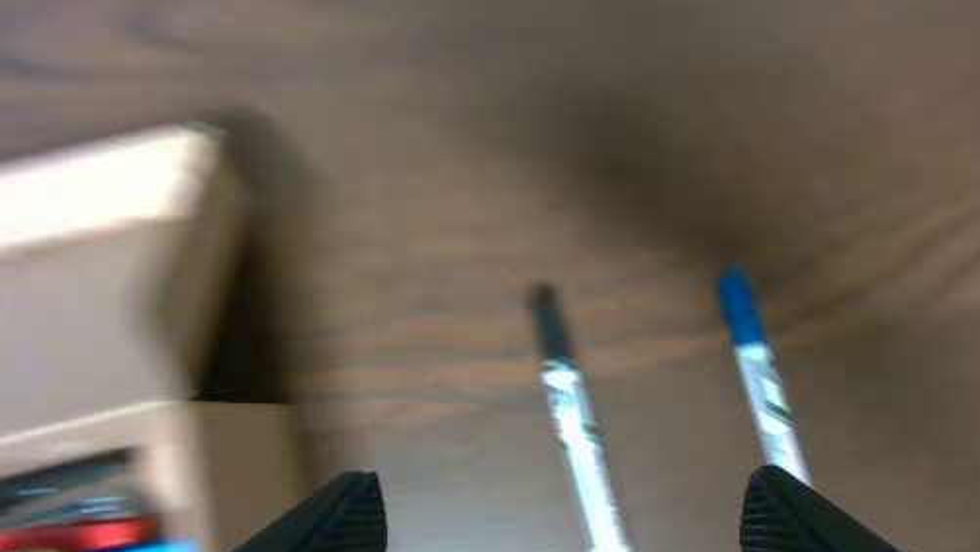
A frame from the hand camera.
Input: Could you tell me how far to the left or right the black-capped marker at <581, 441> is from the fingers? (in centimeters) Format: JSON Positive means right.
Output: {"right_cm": 1.1}
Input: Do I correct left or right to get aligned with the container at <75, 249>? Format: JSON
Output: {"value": "left"}
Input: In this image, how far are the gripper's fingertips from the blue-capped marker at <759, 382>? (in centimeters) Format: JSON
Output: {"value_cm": 24.9}
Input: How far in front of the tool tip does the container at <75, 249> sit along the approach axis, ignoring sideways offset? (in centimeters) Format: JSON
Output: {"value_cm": 21.6}
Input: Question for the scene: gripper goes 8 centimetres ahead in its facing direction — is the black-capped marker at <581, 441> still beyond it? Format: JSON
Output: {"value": true}
